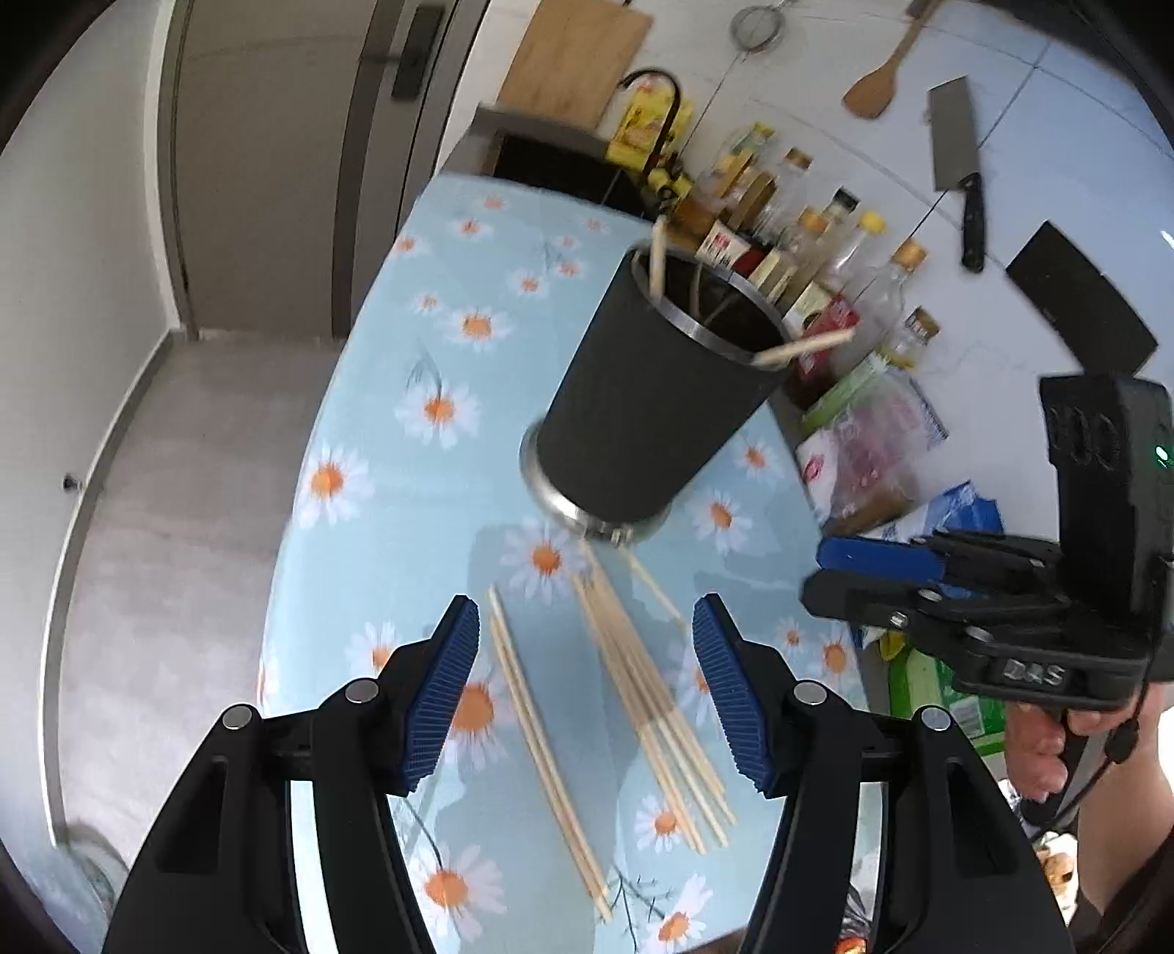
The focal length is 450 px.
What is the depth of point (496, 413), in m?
0.331
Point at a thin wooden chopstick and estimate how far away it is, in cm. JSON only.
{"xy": [654, 756], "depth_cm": 23.4}
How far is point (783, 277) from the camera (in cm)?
48.2
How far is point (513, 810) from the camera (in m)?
0.192
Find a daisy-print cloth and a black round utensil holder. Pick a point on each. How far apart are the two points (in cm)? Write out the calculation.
Daisy-print cloth: at (413, 508), depth: about 26.5 cm
Black round utensil holder: at (658, 385), depth: about 20.8 cm
Gap across the image: about 15.3 cm
Depth gap = 26.5 - 20.8 = 5.7 cm
Straight-line distance = sqrt(gap across the image^2 + depth gap^2) = sqrt(15.3^2 + 5.7^2) = 16.3 cm
